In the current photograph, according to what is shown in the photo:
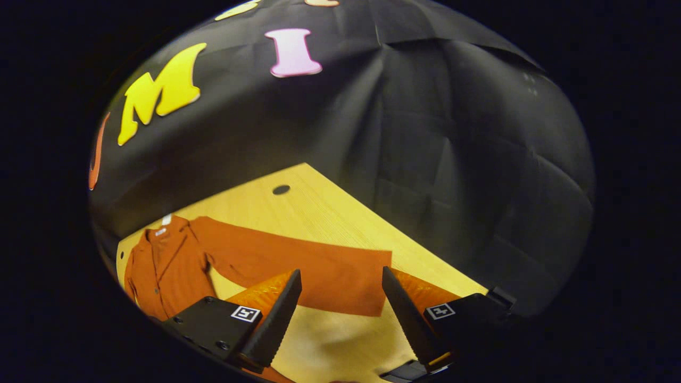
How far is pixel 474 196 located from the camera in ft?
1.526

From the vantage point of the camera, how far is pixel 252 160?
51.2 cm

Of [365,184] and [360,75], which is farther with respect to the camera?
[365,184]

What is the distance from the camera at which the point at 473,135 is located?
0.387 meters

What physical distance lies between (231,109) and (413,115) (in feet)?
1.992

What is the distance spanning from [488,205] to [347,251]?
1.736ft

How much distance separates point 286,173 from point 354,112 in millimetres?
369

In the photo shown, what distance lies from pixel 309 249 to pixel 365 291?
12.8cm

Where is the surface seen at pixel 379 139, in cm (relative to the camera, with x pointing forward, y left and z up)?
(67.9, -15.9, 27.6)

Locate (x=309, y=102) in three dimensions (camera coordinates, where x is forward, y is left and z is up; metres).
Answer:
(0.486, 0.107, 0.357)

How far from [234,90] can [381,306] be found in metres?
0.643

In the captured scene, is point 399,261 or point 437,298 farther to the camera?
point 399,261

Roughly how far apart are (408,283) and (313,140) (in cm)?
59.1

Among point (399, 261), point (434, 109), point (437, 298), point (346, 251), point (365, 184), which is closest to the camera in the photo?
point (437, 298)

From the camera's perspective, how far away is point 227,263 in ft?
0.803

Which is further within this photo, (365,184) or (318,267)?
(365,184)

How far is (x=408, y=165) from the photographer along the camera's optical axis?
63.4cm

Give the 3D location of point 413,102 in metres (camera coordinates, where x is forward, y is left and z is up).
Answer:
(0.494, -0.260, 0.388)

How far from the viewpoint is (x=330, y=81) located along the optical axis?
0.466m

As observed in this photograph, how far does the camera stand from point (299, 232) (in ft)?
1.057

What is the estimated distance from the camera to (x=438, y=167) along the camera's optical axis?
545 millimetres

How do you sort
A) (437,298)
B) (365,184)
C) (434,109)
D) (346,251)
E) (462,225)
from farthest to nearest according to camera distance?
(365,184) → (462,225) → (434,109) → (346,251) → (437,298)

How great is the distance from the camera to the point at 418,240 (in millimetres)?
736
